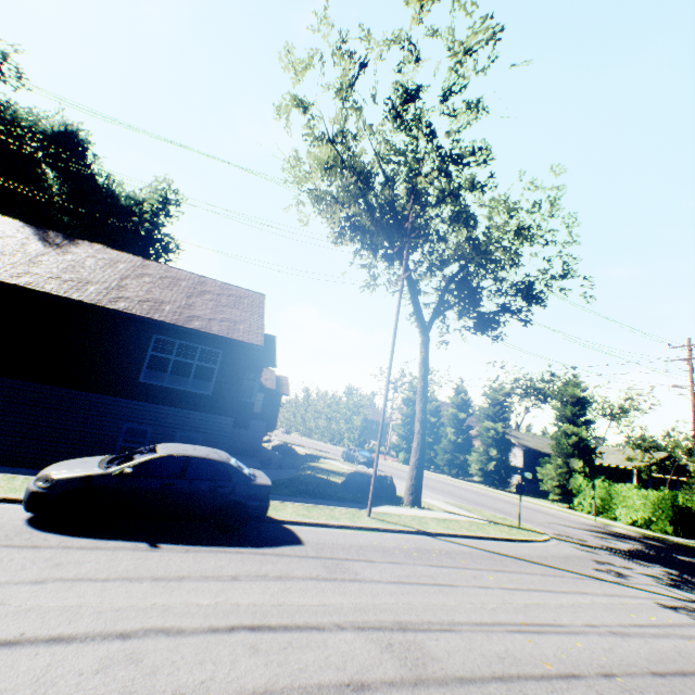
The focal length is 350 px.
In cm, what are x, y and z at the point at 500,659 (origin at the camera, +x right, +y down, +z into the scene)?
(211, 431, 480)

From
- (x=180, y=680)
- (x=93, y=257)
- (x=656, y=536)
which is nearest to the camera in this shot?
(x=180, y=680)

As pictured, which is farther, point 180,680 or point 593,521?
point 593,521

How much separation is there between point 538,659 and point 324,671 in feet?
10.7

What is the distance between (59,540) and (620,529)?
1029 inches

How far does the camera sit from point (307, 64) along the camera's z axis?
17.7 meters

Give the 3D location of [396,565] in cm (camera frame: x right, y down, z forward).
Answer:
(111, 491, 783)

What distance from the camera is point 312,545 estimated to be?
8164mm

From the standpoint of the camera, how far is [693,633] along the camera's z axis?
6918 millimetres

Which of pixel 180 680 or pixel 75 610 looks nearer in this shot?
pixel 180 680

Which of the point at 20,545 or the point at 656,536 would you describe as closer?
the point at 20,545

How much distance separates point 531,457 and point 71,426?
39.7 m

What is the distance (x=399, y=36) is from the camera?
1296 cm

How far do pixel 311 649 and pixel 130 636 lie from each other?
2.09 m

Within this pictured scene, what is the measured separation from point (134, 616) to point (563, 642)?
6431 mm

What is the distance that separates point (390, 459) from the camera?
53.4 m

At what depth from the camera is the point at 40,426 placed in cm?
1300

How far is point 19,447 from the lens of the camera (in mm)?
12664

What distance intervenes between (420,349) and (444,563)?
35.8 feet

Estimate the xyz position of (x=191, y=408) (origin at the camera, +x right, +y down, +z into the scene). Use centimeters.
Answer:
(-675, 266, 1505)

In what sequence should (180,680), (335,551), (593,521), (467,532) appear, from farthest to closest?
(593,521) → (467,532) → (335,551) → (180,680)

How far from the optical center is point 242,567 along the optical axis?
6.30 m

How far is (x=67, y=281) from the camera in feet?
48.3
